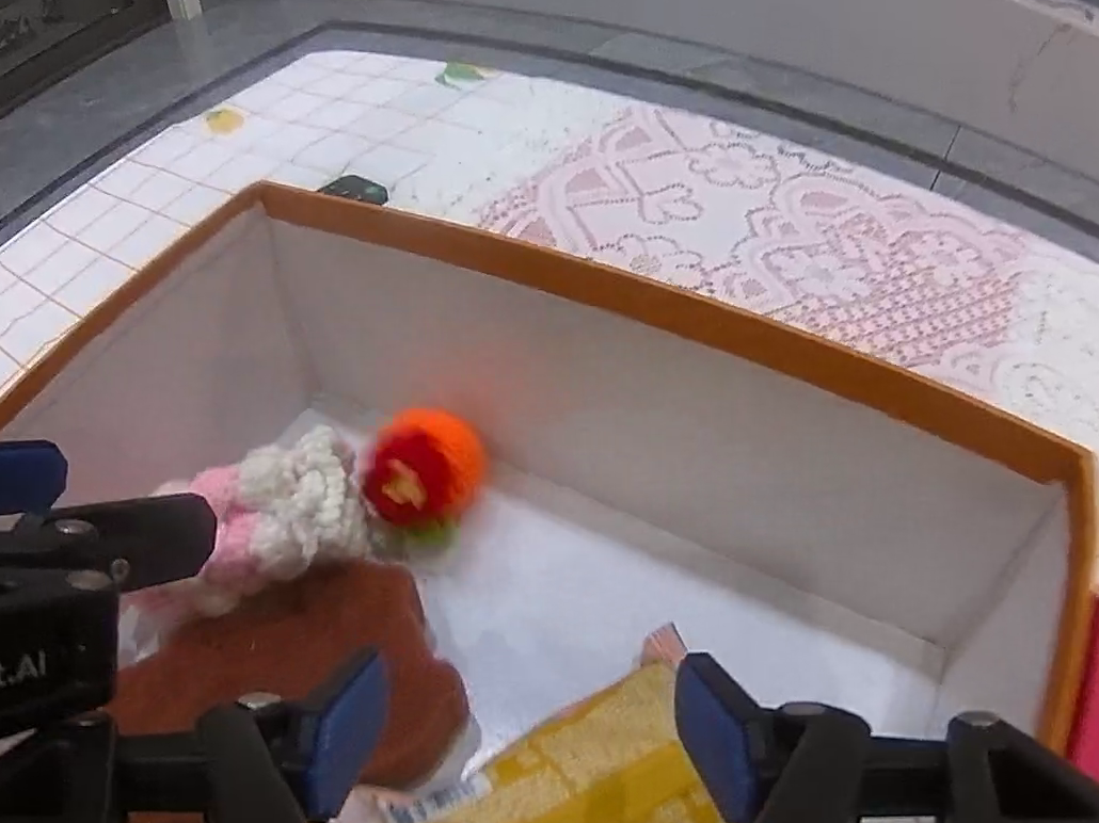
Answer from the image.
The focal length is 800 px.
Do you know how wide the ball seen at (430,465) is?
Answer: Around 4.4 cm.
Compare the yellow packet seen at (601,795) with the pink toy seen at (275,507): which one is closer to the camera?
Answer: The yellow packet.
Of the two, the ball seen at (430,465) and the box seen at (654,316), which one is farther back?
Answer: The ball.
